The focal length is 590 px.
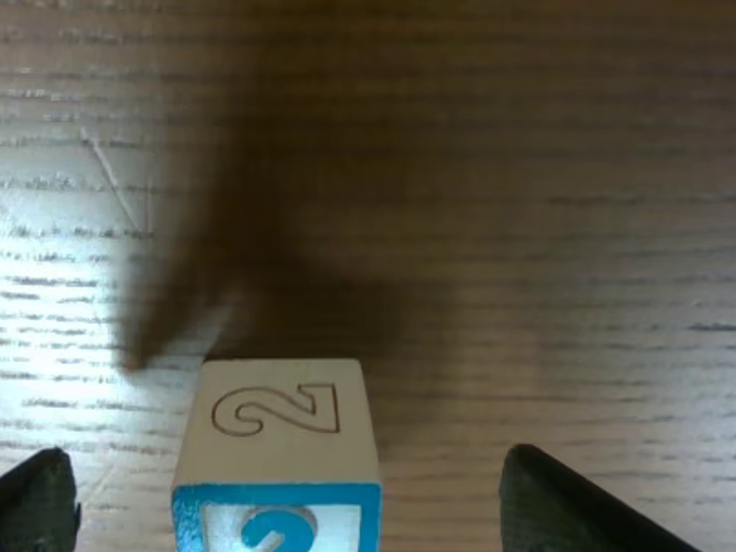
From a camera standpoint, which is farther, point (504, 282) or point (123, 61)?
point (504, 282)

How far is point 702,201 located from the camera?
0.337 feet

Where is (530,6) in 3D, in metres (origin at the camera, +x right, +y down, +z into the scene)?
(0.022, -0.037, 0.086)

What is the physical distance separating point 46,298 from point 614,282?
0.097m

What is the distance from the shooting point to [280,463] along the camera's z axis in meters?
0.083

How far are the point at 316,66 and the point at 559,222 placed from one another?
4.6 centimetres

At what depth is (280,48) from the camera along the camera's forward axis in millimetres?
84

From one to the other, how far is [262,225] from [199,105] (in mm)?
21

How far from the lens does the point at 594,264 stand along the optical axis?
105 mm

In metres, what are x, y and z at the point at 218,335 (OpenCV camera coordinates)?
(-0.027, 0.011, 0.103)

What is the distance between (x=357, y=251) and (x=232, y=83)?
33 mm

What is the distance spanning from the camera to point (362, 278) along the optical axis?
0.332 ft

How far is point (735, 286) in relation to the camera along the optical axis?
0.362 ft

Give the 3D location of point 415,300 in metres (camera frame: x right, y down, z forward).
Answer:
(0.008, 0.004, 0.104)

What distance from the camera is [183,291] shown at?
9.8 centimetres

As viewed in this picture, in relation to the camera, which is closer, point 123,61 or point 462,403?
point 123,61

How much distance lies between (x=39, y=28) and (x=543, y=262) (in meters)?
0.086

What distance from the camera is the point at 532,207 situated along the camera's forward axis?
0.326 feet

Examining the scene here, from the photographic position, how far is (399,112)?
3.54 inches

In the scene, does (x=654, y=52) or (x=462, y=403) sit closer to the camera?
(x=654, y=52)

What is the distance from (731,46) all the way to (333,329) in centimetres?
7.2
